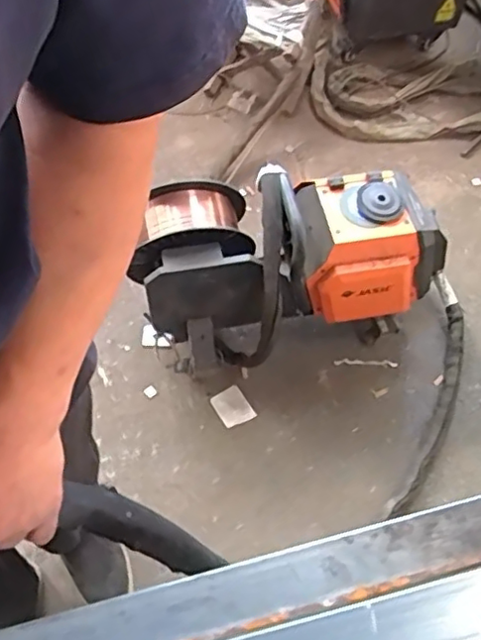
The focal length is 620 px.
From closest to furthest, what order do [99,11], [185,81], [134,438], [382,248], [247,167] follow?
[99,11]
[185,81]
[382,248]
[134,438]
[247,167]

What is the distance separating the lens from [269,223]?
112.0 cm

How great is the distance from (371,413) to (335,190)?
1.635ft

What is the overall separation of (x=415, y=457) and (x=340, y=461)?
155 mm

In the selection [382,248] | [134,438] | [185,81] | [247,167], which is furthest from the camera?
[247,167]

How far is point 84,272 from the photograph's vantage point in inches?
15.04

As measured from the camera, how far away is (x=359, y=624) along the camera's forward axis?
1.293ft

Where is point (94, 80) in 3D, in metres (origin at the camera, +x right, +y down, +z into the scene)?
(-0.074, -0.122, 0.314)

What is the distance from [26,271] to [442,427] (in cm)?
117.4

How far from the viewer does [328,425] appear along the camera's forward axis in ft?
4.485

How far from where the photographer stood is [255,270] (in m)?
1.165

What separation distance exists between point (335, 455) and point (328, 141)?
92.7 cm

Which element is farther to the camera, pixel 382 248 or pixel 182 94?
pixel 382 248

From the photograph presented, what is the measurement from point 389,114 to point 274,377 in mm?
909

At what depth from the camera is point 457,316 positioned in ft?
4.809

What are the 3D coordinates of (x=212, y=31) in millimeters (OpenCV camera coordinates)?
(-15, -155, 330)

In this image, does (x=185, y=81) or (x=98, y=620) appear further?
(x=98, y=620)

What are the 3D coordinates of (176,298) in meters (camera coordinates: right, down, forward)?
(-0.121, -0.040, 1.162)

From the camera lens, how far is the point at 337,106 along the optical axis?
1.802 metres

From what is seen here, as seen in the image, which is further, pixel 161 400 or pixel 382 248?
pixel 161 400

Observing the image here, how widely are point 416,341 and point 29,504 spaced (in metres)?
1.171

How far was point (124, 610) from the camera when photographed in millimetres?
424

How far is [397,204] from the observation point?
1.203 metres
